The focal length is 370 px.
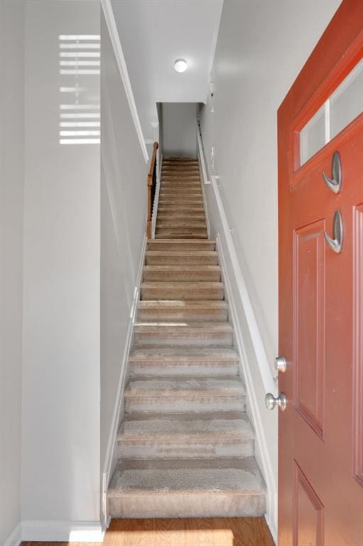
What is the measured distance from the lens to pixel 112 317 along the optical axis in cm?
214

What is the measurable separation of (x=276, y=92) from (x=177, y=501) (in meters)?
2.06

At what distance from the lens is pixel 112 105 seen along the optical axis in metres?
2.16

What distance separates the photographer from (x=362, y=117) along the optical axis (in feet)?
2.40

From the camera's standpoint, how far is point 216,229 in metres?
4.33

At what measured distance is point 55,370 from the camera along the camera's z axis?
179cm

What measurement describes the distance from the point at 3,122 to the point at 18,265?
628 millimetres

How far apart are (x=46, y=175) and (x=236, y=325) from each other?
1.74 m

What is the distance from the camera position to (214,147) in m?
4.48

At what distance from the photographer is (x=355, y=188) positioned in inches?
30.2

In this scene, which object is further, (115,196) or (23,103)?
(115,196)

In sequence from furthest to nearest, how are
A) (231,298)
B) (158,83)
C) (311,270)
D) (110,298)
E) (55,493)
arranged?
(158,83) → (231,298) → (110,298) → (55,493) → (311,270)

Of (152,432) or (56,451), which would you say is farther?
(152,432)

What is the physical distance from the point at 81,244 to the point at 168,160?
634cm

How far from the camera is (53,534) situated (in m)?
1.75

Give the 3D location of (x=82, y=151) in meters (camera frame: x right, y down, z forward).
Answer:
(-0.48, -0.59, 1.80)

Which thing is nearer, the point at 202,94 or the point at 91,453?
the point at 91,453

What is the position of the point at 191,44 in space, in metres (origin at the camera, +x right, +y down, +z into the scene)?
(0.11, -2.47, 4.02)

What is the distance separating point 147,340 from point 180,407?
691 mm

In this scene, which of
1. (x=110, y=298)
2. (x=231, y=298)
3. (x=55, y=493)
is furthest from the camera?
(x=231, y=298)

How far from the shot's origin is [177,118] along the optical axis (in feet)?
26.3

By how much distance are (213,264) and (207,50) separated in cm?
237

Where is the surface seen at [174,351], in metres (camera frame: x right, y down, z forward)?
(-0.05, 0.59, 2.81)
